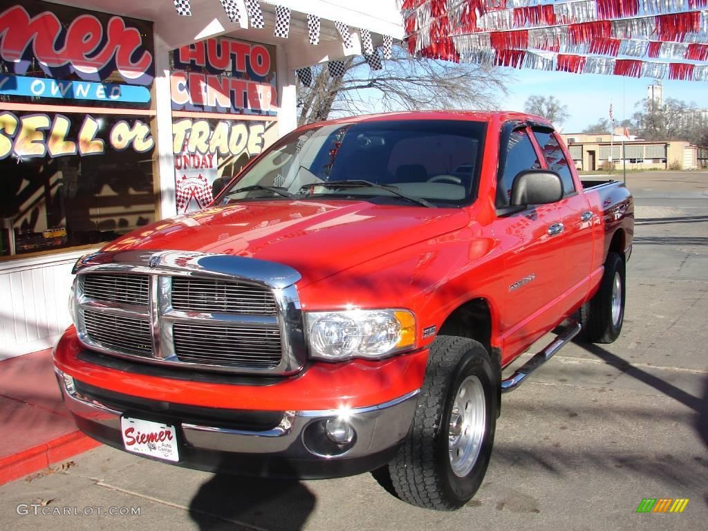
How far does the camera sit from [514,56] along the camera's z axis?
11141mm

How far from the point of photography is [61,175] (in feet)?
22.2

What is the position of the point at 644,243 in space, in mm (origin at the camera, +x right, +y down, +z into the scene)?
(5650, -424, 13523)

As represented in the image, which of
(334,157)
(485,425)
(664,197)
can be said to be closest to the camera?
(485,425)

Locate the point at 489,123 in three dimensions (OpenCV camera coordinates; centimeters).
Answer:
(86, -90, 439)

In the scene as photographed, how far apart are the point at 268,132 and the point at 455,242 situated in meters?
6.01

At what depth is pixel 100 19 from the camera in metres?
6.89

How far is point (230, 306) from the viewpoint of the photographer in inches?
114

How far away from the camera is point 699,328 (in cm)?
682

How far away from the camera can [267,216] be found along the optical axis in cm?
372

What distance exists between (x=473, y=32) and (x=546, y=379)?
21.0 feet

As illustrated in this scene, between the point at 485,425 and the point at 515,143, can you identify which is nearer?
the point at 485,425

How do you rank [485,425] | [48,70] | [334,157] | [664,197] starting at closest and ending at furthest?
1. [485,425]
2. [334,157]
3. [48,70]
4. [664,197]

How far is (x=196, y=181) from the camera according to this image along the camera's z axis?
8.10 m

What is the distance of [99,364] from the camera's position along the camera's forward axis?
128 inches

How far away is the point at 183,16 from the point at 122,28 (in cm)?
63

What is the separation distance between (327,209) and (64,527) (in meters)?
2.08

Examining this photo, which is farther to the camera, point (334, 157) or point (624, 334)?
point (624, 334)

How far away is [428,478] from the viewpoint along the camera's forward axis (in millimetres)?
3086

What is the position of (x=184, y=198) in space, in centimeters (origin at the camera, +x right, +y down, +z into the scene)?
(-194, -77, 797)

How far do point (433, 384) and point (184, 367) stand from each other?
43.0 inches

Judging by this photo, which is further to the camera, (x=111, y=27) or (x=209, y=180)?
(x=209, y=180)

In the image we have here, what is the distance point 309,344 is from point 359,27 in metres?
6.45
